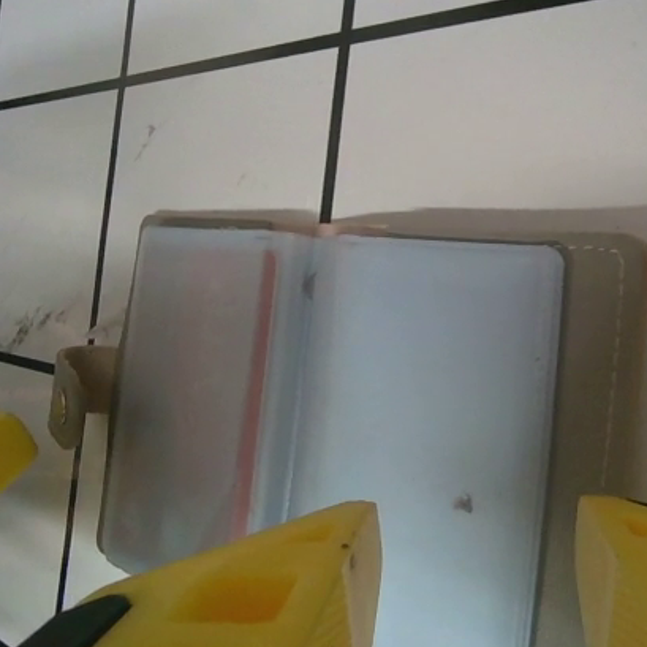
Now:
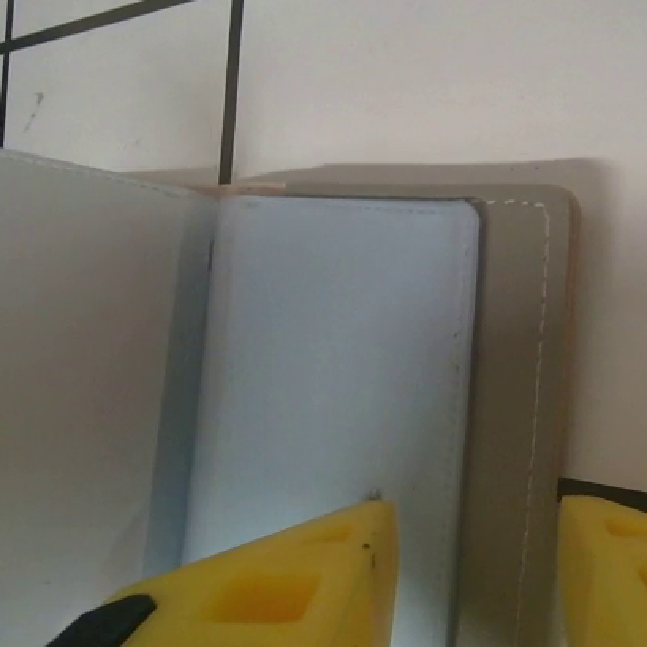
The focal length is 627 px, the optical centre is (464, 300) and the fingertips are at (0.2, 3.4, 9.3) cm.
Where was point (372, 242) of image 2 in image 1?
[468, 282]
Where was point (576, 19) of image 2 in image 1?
out of view
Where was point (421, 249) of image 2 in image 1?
[512, 287]
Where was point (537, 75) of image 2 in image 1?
[621, 139]
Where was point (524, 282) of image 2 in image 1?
[601, 317]
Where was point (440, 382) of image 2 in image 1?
[523, 401]
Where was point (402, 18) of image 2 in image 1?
[498, 84]
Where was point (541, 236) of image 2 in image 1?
[616, 278]
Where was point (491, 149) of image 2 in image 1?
[576, 200]
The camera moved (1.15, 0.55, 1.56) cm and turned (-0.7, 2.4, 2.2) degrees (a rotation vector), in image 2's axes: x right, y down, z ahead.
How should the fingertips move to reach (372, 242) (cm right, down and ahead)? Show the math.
Same point in image 1: (468, 282)
Lens distortion: small
With the camera's turn undone = (468, 282) rotated by (0.7, -2.4, -2.2) degrees = (441, 275)
Parallax in x = 441 - 372 = 69 px
Pixels from centre = 441 - 464 = -23 px
Depth = (focal length × move right - pixels from centre × move ahead) / parallax = (627 × 1.15 - (-23) × 1.56) / 69 = (721.05 - (-35.88)) / 69 = 756.93 / 69 = 11.0 cm
Right of the camera = (x - centre x) × depth / focal length = (372 - 464) × 11.0 / 627 = -1.6 cm
Down from the camera = (y - centre y) × depth / focal length = (242 - 300) × 11.0 / 627 = -1.0 cm
From the fingertips = (right, down, depth) - fingertips = (-1.6, -1.0, 11.0) - (0.2, 3.4, 9.3) = (-1.8, -4.4, 1.7) cm
Between the fingers? no
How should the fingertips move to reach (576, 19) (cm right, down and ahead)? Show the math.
Same point in image 1: out of view, so can't triangulate
Depth ≈ 10.2 cm
Right of the camera = (x - centre x) × depth / focal length = (576 - 464) × 10.2 / 627 = 1.8 cm
Down from the camera = (y - centre y) × depth / focal length = (19 - 300) × 10.2 / 627 = -4.6 cm
From the fingertips = (right, down, depth) - fingertips = (1.8, -4.6, 10.2) - (0.2, 3.4, 9.3) = (1.6, -8.0, 0.9) cm
Between the fingers? no
